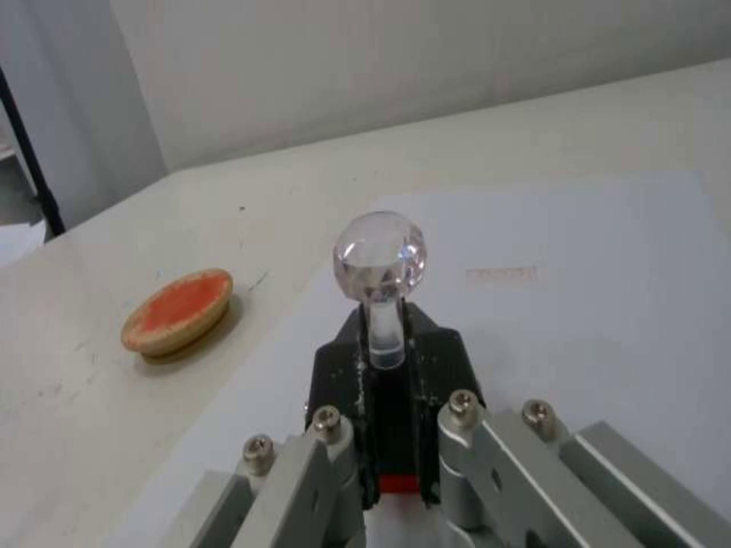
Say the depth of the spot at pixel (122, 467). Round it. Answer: Maybe 17 cm.
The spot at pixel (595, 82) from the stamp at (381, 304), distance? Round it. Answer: I get 44 cm.
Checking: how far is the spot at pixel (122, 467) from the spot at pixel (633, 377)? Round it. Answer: Straight line: 22 cm.
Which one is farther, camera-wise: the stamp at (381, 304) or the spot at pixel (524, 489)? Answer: The farther one is the stamp at (381, 304).
